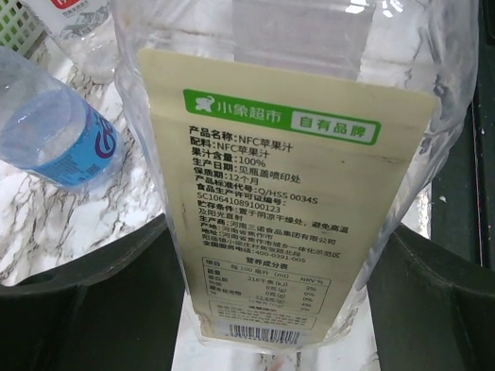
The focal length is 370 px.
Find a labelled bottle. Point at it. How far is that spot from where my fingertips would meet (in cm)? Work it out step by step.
Where the fingertips would meet: at (278, 209), depth ≈ 14.9 cm
Labelled bottle: at (47, 132), depth ≈ 23.2 cm
Forward = object depth - fingertip depth = 23.2 - 14.9 = 8.3 cm
Right of the fingertips ≈ -15.0 cm
Down from the fingertips ≈ -3.8 cm
Straight-line distance = √(forward² + right² + down²) = √(8.3² + (-15.0)² + (-3.8)²) = 17.6 cm
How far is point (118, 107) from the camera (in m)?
0.35
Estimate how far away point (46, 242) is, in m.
0.28
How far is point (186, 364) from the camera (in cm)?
23.3
